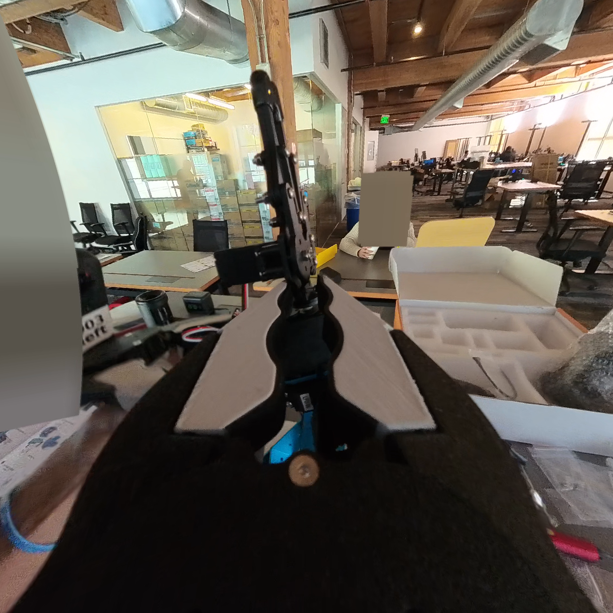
depth check: pixel (550, 261) vs pixel (127, 365), which is farther
Answer in JSON.
Answer: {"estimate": "pixel (550, 261)"}
Could you estimate how much farther pixel (153, 166) is from the camera than pixel (17, 496) (cm)? Answer in JSON.
Answer: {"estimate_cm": 410.7}
Where along the depth axis is pixel (21, 528), counting from the camera (cm)? Answer in JSON.
Answer: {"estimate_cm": 26.2}
Work out how much farther pixel (90, 105) lies from the camera than pixel (518, 364) does. Give it in cm. Answer in JSON.
Answer: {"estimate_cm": 362.3}
how far pixel (21, 528) from pixel (550, 261)
Give it in cm. Answer in JSON.
Answer: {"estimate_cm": 468.3}
